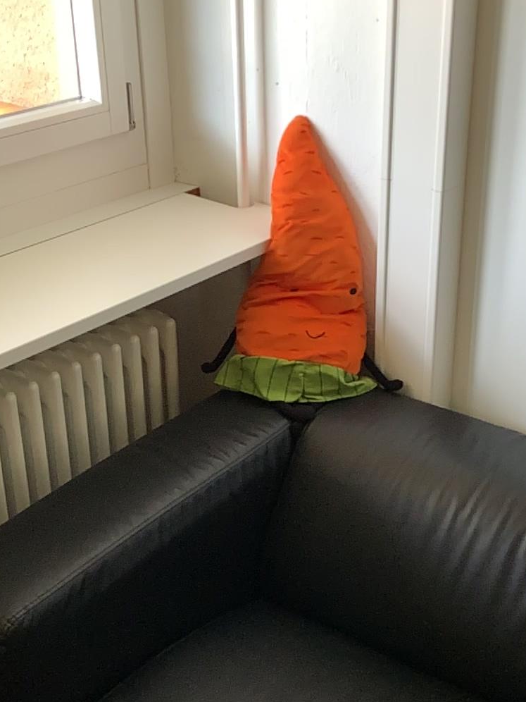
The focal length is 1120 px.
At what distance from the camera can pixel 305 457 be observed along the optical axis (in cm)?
189

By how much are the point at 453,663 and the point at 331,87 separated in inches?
38.9

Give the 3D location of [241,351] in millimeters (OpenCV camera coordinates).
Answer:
(-38, 1, 1992)

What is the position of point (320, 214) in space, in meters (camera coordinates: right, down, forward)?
(0.10, -0.24, 1.96)

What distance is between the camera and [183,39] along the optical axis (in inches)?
85.1

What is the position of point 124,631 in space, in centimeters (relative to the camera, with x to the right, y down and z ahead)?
(-21, 44, 174)

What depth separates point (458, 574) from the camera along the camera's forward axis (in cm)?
171

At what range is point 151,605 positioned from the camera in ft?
5.80

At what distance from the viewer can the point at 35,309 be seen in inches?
67.8

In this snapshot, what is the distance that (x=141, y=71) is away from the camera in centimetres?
221

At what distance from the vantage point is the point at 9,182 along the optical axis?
6.52 ft

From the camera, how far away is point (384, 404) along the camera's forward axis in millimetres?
2020

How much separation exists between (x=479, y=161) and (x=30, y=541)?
0.97 meters

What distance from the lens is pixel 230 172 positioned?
2122mm
